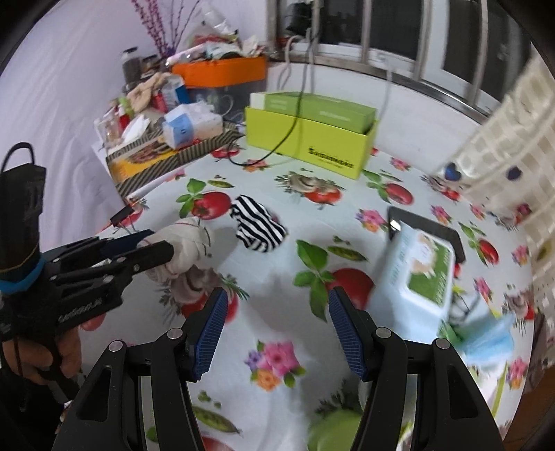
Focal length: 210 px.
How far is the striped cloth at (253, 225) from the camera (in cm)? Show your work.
Actual span: about 5.2 cm
Edge pixels: (239, 239), (268, 211)
Apparent span = sqrt((268 - 239)^2 + (239 - 211)^2) = 40 px
Depth = focal length * actual span / apparent span = 210 * 5.2 / 40 = 27.3 cm
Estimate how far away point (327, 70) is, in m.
0.41
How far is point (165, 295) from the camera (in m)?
0.23
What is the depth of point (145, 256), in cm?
13.9
